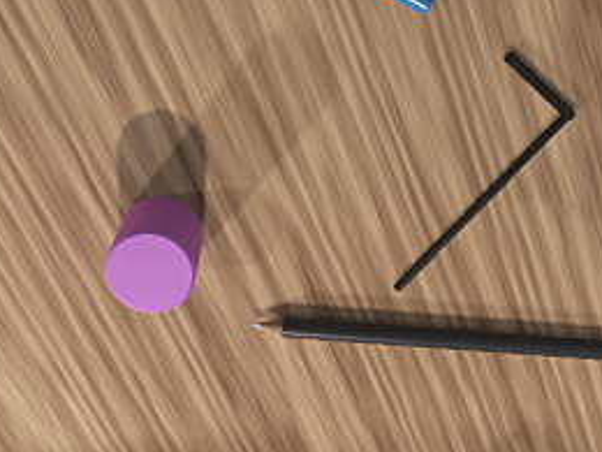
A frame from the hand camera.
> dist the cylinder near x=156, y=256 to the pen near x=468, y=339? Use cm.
11.1 cm
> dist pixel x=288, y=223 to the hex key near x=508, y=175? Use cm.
7.2 cm
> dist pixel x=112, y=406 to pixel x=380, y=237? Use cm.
11.4 cm
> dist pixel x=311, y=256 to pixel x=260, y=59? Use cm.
6.6 cm
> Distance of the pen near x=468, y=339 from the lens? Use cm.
28.9 cm
